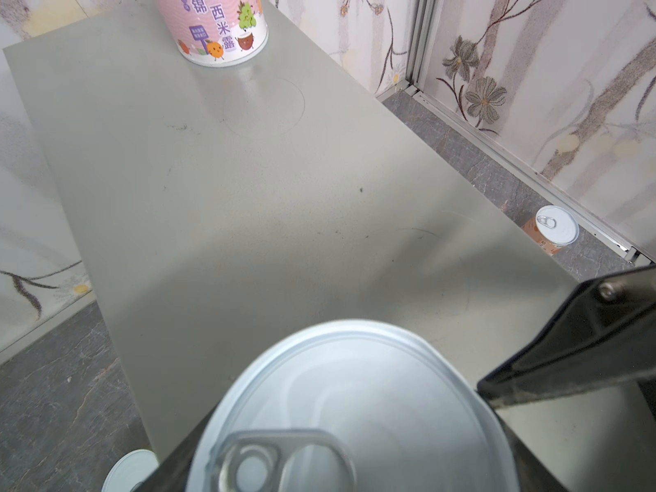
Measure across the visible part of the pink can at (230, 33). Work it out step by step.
True size ≈ 7.0 cm
Endpoints: (171, 33), (267, 33)
Size in pixels = 267 - 171 = 96 px
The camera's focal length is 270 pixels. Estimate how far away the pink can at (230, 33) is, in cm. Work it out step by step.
Distance = focal length · true size / size in pixels = 270 · 7.0 / 96 = 19.7 cm
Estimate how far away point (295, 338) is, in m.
0.08
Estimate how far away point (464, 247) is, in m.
0.16
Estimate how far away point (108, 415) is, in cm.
42.2
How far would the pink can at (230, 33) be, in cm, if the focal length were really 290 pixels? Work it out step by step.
Distance = focal length · true size / size in pixels = 290 · 7.0 / 96 = 21.1 cm
